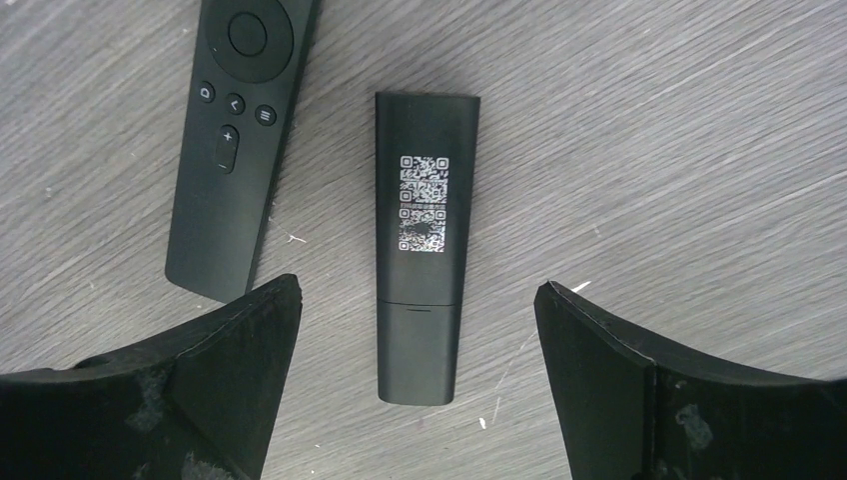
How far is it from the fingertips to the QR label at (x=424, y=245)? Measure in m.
0.036
